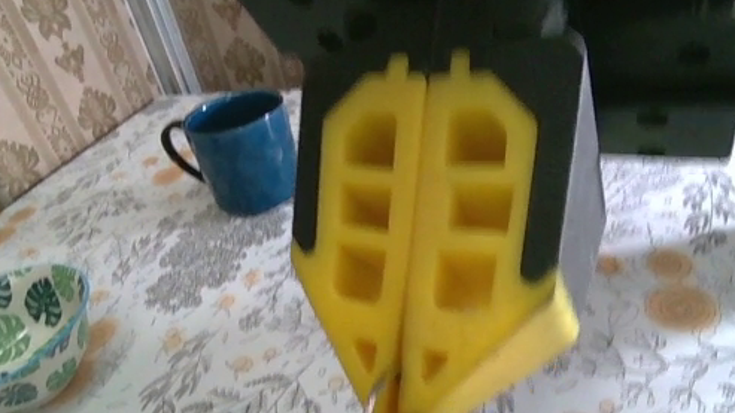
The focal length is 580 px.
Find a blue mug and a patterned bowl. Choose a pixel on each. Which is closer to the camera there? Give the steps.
Blue mug: pixel (237, 133), depth ~ 46.3 cm
Patterned bowl: pixel (2, 346), depth ~ 40.5 cm
Depths: 40.5 < 46.3
Closer to the camera: patterned bowl
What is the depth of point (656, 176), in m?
0.453
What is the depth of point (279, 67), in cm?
80.9
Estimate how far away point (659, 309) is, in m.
0.344
